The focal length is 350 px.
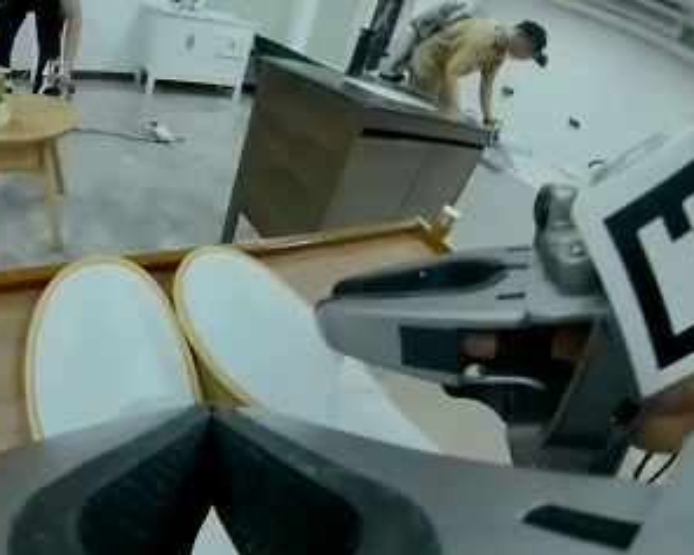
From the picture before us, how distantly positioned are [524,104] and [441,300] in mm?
6208

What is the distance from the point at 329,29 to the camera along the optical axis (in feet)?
12.631

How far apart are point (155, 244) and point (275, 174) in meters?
0.551

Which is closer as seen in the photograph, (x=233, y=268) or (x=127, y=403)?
(x=127, y=403)

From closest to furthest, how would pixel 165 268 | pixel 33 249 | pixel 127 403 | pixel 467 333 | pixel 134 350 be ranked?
pixel 467 333
pixel 127 403
pixel 134 350
pixel 165 268
pixel 33 249

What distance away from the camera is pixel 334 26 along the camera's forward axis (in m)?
3.879

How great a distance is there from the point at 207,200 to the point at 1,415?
1.589 m

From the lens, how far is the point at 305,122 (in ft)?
3.073

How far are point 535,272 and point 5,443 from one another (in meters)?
0.282

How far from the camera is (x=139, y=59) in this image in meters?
2.516

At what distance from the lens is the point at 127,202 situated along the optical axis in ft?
4.280

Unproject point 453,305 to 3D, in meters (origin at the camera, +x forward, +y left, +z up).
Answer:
(0.151, -0.043, -0.011)

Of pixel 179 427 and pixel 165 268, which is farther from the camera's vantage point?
pixel 165 268

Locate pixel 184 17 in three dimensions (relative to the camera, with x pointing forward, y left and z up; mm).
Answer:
(2275, 1181, 2184)

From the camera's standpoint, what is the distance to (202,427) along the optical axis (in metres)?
0.093

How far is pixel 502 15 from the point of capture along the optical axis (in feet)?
15.910

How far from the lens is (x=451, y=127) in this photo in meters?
1.124

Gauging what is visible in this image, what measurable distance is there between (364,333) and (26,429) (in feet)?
0.623

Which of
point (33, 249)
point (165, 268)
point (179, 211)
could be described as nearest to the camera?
point (165, 268)

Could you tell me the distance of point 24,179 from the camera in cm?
109.1

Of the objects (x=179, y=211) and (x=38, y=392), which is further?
(x=179, y=211)

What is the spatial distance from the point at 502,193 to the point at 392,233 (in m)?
1.824

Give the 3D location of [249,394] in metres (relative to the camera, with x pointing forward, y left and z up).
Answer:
(0.224, 0.059, -0.078)
